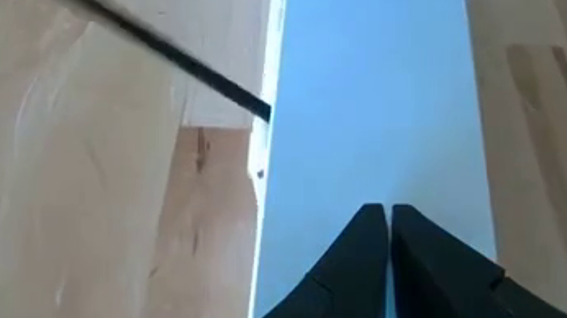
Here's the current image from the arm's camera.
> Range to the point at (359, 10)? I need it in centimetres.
I'd estimate 13.3 centimetres.
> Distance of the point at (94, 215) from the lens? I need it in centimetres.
About 15.9 centimetres from the camera.
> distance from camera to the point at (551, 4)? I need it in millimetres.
216 millimetres.
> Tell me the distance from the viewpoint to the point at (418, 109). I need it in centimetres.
Around 11.9 centimetres.
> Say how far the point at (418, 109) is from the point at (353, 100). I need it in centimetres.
1.5 centimetres
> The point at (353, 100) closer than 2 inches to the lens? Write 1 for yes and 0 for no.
0
